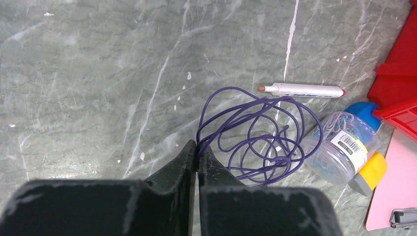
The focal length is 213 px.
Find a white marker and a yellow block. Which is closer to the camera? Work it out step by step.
White marker: pixel (301, 90), depth ≈ 21.8 cm
Yellow block: pixel (368, 172), depth ≈ 26.7 cm
Compare the depths: 21.8 < 26.7
Closer to the camera: white marker
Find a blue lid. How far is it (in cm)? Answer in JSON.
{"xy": [364, 112], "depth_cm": 24.3}
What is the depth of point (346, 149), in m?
0.20
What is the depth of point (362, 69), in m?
0.25
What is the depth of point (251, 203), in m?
0.03
